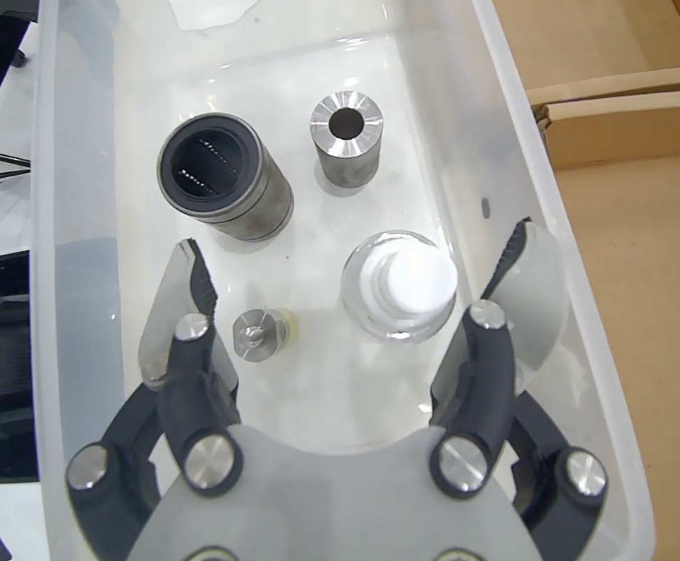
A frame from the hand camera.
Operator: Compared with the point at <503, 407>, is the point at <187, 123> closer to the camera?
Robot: No.
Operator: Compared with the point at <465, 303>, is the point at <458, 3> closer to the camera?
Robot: Yes.
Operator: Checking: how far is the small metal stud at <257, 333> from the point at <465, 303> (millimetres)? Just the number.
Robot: 123
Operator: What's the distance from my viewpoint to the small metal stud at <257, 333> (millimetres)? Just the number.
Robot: 170
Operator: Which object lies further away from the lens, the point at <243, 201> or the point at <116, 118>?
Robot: point at <116, 118>
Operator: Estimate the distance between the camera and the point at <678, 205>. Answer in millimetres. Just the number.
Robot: 192
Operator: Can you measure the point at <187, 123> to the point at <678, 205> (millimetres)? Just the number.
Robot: 294
